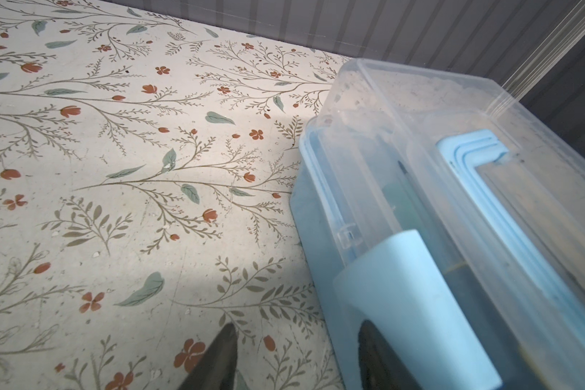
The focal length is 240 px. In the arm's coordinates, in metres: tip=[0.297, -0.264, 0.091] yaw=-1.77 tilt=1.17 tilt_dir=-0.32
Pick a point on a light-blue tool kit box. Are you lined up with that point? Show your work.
Light-blue tool kit box: at (472, 239)
Where the gripper would land if lowered vertically: (263, 366)
Gap right in the image ≈ 0.057 m
Gap up in the image ≈ 0.026 m
Image right, in the arm's axes = (cos(yaw), sin(yaw)) = (cos(-1.77), sin(-1.77)) = (-0.198, -0.980)
Image up, in the arm's axes = (-sin(yaw), cos(yaw)) = (0.980, -0.198)
Move = gap right · image right + gap up · image up = 0.057 · (-0.198, -0.980) + 0.026 · (0.980, -0.198) = (0.014, -0.061) m
New position = tip + move = (0.297, -0.264) + (0.014, -0.061) = (0.311, -0.325) m
Distance to move = √(0.014² + (-0.061)²) = 0.063 m
Lined up (within 0.02 m)? 0.063 ≥ 0.02, so no
